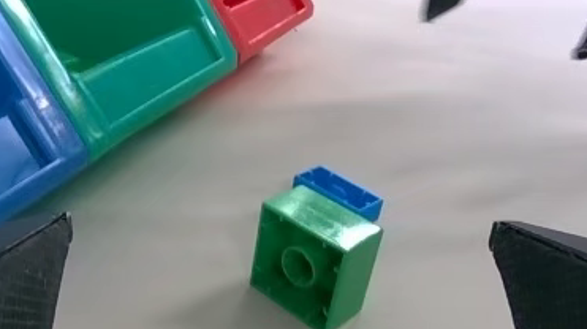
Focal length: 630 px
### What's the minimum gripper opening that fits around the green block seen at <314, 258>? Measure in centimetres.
~4 cm

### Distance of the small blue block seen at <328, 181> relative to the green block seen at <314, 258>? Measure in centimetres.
~5 cm

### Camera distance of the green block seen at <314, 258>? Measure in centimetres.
~17 cm

